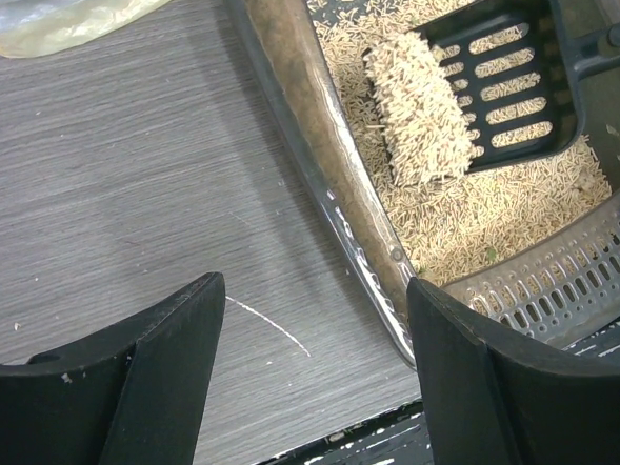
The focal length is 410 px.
> depth of the surface at (123, 428)
a) 0.02 m b) 0.03 m c) 0.07 m d) 0.01 m
c)
> What is the distance between the camera and the surface at (490, 159)?
a) 0.15 m b) 0.25 m c) 0.08 m
b)
> From where this photo was taken, how far away is the surface at (560, 258)?
a) 0.56 m b) 0.27 m c) 1.16 m
b)
> Tell me the distance from the viewpoint to the surface at (545, 7).
a) 0.11 m b) 0.05 m c) 0.22 m d) 0.45 m
c)
> Work out how far the surface at (41, 274) is from the camera's viewpoint.
a) 0.29 m b) 0.17 m c) 0.10 m
a)
